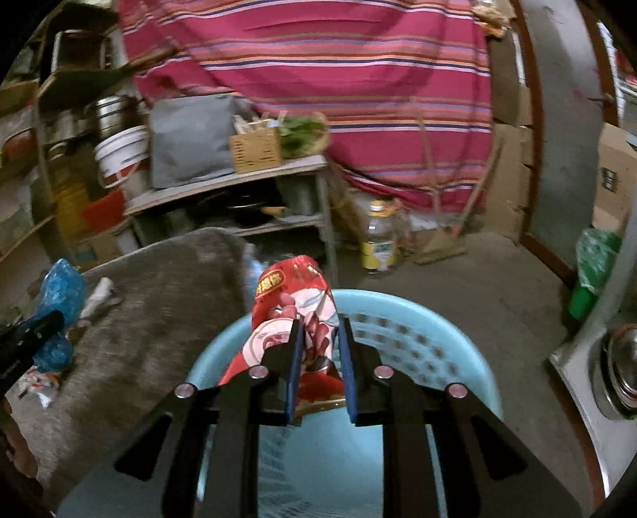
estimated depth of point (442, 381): 20.3 cm
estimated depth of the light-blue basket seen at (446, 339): 19.7 cm
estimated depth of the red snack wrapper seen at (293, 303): 13.4 cm
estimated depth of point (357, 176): 112.8 cm
